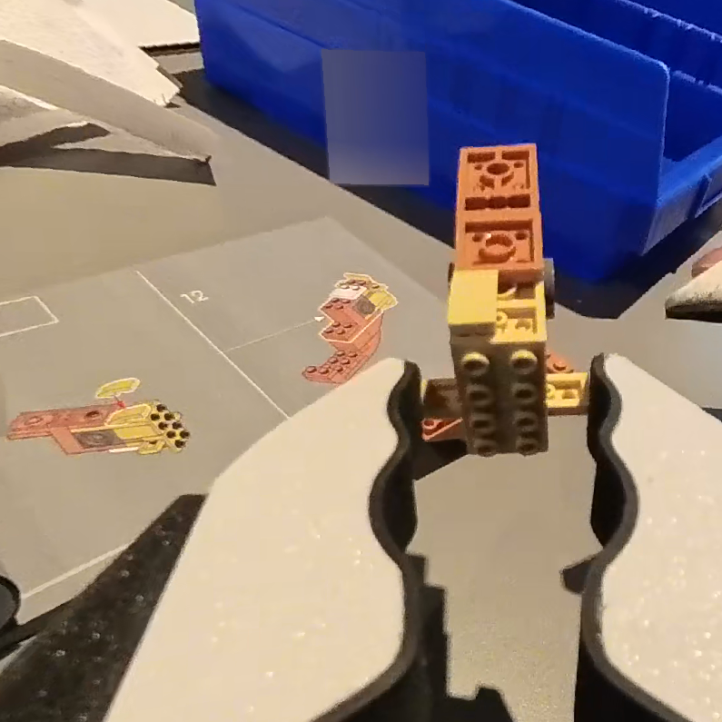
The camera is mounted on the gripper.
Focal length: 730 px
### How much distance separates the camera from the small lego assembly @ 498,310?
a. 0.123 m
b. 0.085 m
a.

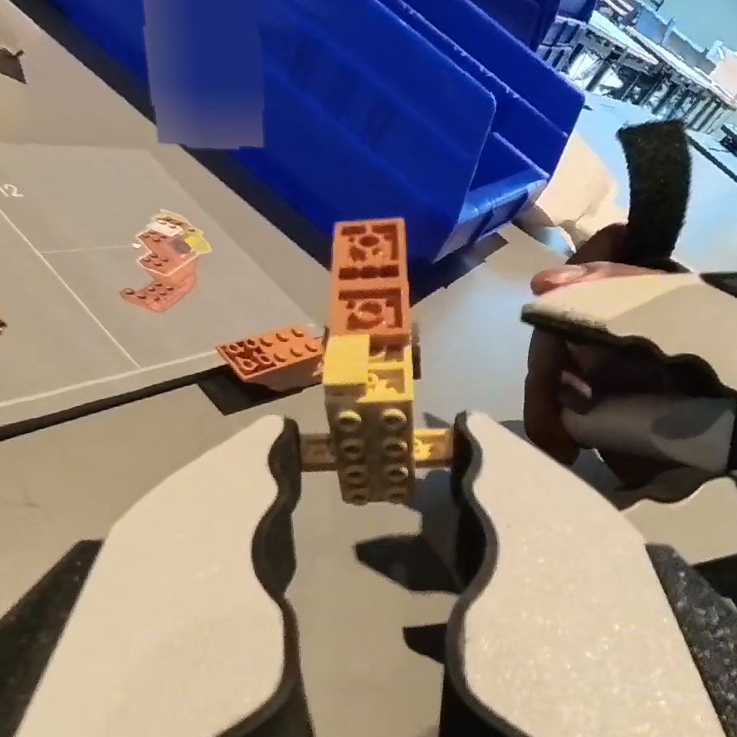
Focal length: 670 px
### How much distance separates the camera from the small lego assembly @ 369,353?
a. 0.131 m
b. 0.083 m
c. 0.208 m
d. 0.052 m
a.

